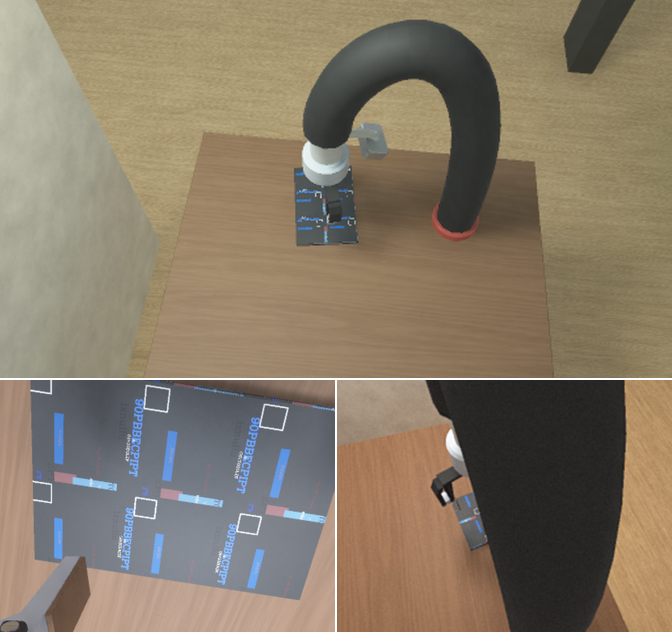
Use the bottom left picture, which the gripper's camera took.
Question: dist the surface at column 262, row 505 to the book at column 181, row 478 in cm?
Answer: 4.9

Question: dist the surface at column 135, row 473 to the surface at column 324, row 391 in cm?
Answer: 11.2

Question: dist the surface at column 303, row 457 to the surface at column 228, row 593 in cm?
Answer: 10.3

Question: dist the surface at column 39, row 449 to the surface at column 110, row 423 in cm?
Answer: 4.4

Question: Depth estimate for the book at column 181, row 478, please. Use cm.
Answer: 21.3

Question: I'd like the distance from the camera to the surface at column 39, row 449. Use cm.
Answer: 21.6

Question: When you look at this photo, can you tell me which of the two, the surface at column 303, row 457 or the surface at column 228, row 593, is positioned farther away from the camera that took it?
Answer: surface at column 228, row 593

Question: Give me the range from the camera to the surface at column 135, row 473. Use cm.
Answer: 21.5

